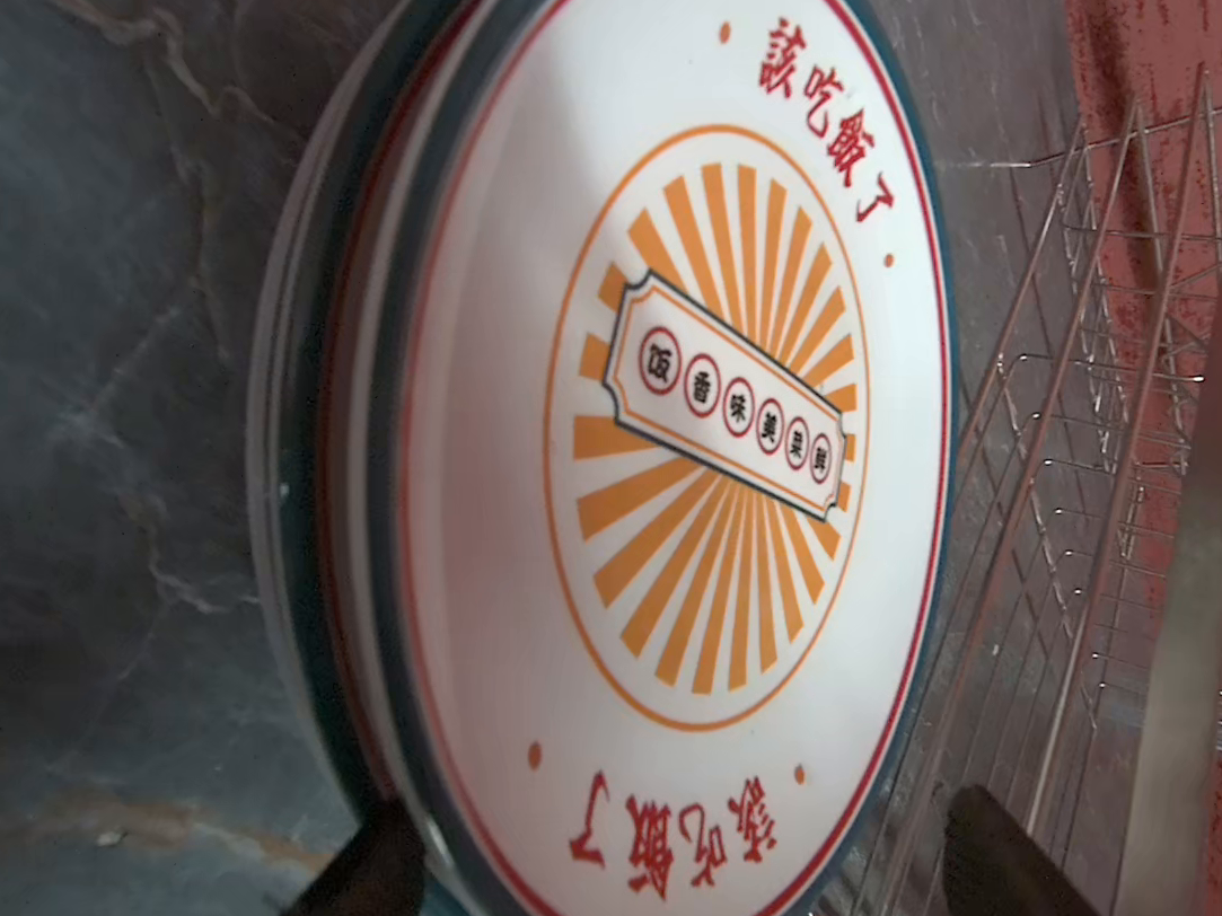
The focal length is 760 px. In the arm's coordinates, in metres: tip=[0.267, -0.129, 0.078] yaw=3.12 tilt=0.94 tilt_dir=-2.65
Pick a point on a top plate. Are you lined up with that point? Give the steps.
Top plate: pixel (660, 475)
Spot straight below the gripper: (538, 766)
Offset right in the image ≈ 0.036 m
Offset up in the image ≈ 0.035 m
Image right, in the arm's axes = (cos(yaw), sin(yaw)) = (cos(3.12), sin(3.12)) = (-1.000, 0.022)
Image up, in the arm's axes = (-sin(yaw), cos(yaw)) = (-0.022, -1.000)
Move = offset right × image right + offset up × image up = 0.036 × (-1.000, 0.022) + 0.035 × (-0.022, -1.000) = (-0.037, -0.034) m
Target = tip + move = (0.267, -0.129) + (-0.037, -0.034) = (0.230, -0.163) m
Length of the move = √((-0.037)² + (-0.034)²) = 0.050 m
Lined up (within 0.02 m)? 0.050 ≥ 0.02, so no
